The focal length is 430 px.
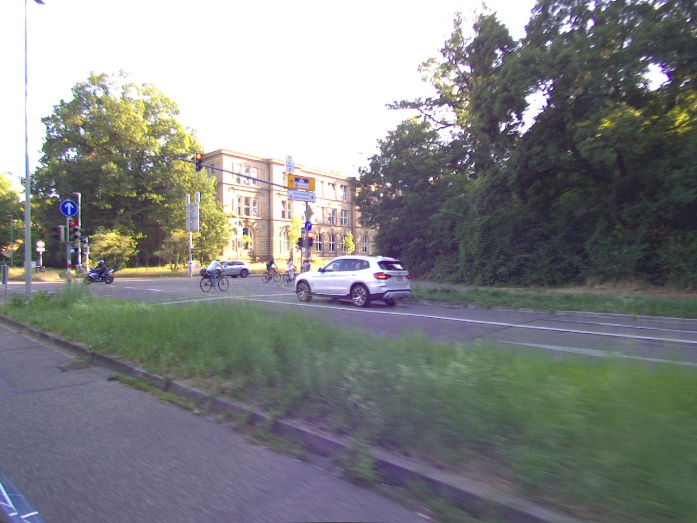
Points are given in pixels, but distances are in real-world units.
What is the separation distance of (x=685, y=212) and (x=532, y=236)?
8.33 meters

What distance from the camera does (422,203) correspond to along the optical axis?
967 inches

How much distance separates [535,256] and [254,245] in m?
47.8

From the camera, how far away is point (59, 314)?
1034 centimetres

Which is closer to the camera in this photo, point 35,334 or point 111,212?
point 35,334

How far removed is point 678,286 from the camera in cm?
1497

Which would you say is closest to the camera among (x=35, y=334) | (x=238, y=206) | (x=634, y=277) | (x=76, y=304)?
(x=35, y=334)

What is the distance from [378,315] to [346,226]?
68.3 meters

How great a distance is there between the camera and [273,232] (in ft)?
212

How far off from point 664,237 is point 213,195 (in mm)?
43116

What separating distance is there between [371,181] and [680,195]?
631 inches

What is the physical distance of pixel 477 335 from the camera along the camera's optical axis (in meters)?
8.84

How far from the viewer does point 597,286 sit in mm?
17474

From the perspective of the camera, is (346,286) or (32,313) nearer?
(32,313)

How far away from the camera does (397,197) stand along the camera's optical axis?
25.8 m

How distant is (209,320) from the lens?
7.80 metres

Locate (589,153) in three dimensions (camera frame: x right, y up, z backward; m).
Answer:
(7.66, 3.35, -14.01)

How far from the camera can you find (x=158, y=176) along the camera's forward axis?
52.6 meters

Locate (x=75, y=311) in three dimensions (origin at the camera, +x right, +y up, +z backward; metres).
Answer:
(-6.51, -1.16, -10.21)

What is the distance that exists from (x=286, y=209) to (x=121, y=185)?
2325 cm

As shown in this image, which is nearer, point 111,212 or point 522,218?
point 522,218

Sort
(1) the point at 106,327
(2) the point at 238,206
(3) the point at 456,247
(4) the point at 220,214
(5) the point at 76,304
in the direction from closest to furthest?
(1) the point at 106,327, (5) the point at 76,304, (3) the point at 456,247, (4) the point at 220,214, (2) the point at 238,206

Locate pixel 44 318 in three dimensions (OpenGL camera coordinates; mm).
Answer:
(-6919, -1261, -9758)
